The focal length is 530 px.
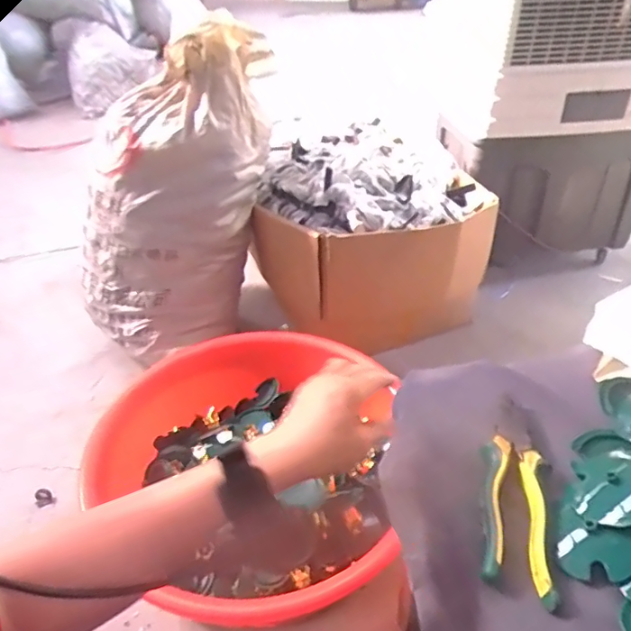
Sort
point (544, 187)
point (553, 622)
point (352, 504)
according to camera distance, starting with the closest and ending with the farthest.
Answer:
point (553, 622) < point (352, 504) < point (544, 187)

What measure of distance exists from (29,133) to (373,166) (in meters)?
1.836

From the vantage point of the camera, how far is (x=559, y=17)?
3.907ft

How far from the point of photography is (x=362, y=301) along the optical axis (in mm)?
1231

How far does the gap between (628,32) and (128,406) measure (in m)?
1.396

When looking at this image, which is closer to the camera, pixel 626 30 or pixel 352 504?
pixel 352 504

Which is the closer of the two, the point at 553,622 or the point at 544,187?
the point at 553,622

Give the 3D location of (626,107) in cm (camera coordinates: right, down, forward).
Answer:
(77.1, -51.7, 132.3)

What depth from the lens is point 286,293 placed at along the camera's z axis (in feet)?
4.252

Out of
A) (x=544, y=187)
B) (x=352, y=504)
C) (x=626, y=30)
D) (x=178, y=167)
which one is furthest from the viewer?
(x=544, y=187)

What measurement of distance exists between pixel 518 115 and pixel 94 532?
1.314m

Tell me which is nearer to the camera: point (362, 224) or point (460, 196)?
point (362, 224)

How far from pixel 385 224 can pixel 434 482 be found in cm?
71.4

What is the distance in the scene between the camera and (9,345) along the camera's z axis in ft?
4.292

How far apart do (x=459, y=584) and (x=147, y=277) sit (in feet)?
3.000

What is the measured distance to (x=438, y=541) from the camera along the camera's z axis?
45.9cm

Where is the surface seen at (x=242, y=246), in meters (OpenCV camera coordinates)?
(-0.174, -0.166, 1.264)

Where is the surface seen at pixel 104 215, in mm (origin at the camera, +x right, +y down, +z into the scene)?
(-454, -214, 1126)

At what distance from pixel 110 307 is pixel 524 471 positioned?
995 millimetres

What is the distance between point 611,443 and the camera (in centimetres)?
49.3

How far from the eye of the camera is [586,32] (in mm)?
1228

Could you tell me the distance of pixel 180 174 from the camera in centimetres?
106.6

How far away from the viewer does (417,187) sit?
1249 mm
